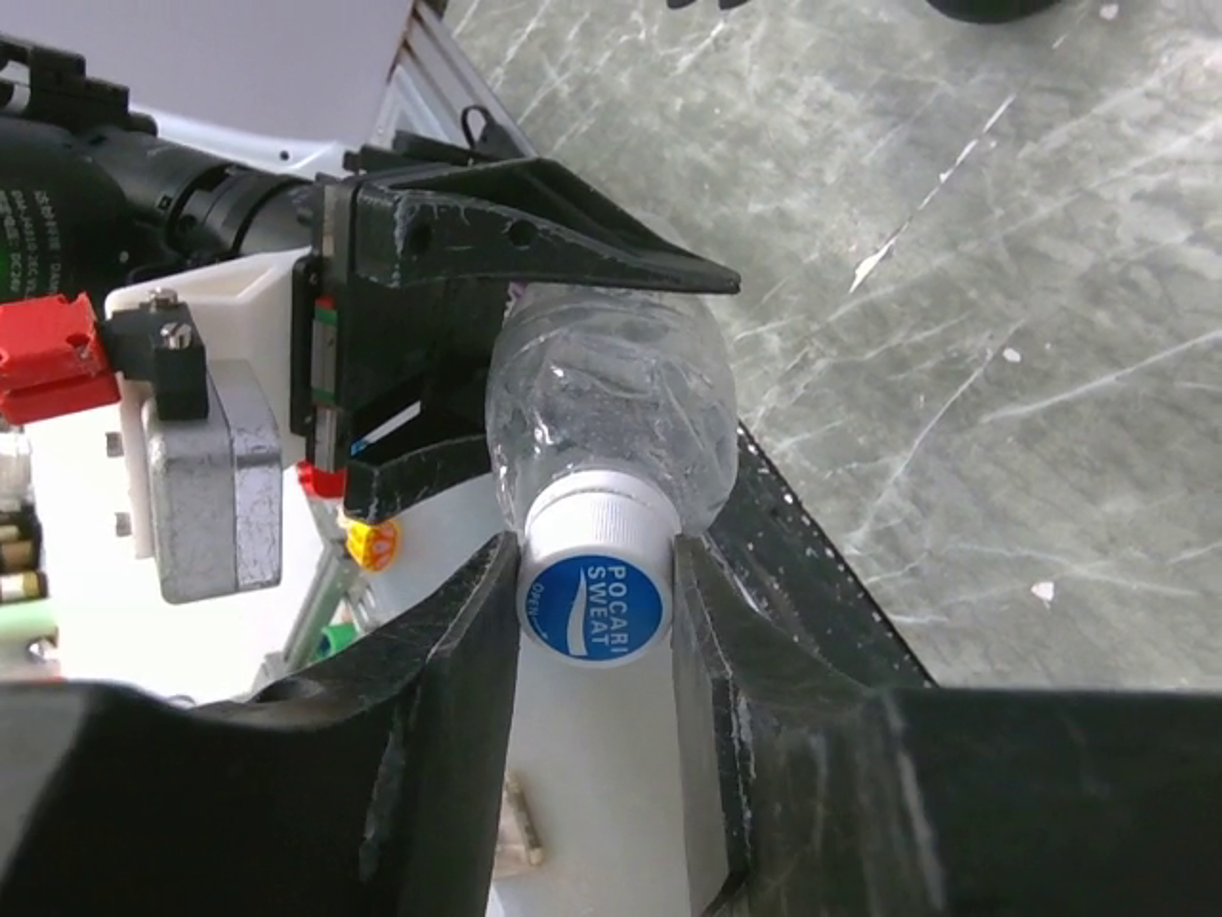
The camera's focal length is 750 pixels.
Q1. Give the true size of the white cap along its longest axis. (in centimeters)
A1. Around 3.8 centimeters, longest side.

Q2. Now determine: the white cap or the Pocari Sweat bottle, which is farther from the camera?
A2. The Pocari Sweat bottle, by depth.

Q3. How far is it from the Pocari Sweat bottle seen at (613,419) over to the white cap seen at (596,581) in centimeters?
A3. I get 5.5 centimeters.

